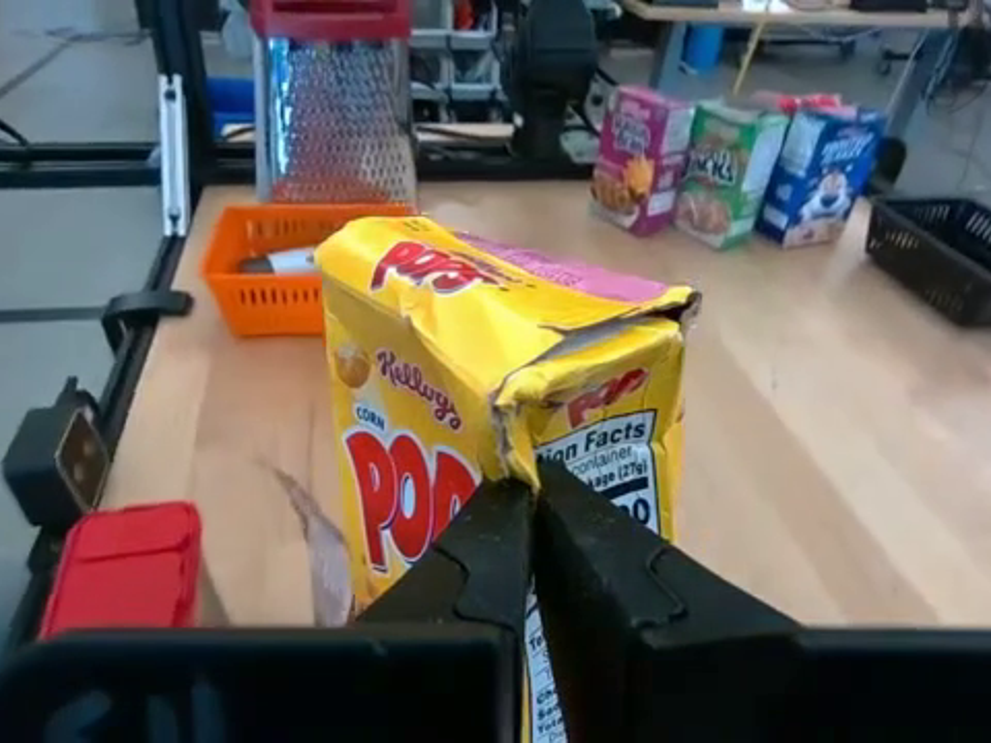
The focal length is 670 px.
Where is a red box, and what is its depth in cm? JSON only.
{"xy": [131, 564], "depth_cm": 23.7}
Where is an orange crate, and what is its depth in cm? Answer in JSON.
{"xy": [269, 302], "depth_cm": 46.0}
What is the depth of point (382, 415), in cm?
13.0
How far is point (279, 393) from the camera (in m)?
0.44
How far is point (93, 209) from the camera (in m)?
2.52
